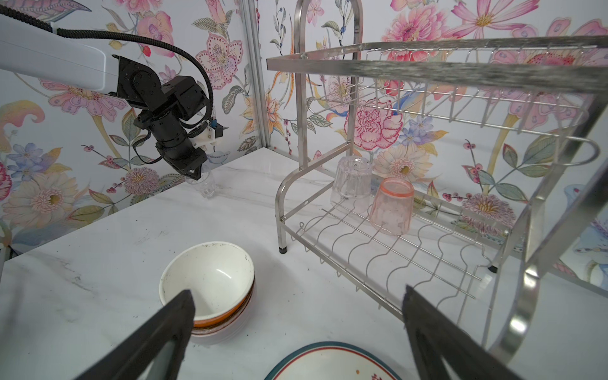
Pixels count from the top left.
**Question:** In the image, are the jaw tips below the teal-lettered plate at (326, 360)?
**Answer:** No.

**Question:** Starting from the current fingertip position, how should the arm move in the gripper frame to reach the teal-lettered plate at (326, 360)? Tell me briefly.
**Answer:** That's 0.040 m right, 0.222 m down and 0.080 m forward.

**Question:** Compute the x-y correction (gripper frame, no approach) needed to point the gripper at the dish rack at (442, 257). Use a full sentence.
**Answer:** It's 0.285 m right and 0.222 m down in the gripper's frame.

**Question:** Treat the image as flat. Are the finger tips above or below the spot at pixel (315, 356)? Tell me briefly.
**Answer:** The finger tips appear above the spot at pixel (315, 356) in the image.

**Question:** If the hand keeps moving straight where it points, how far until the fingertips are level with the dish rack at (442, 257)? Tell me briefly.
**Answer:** Close to 0.237 m.

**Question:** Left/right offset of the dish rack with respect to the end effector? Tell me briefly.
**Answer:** Should be 0.285 m right.

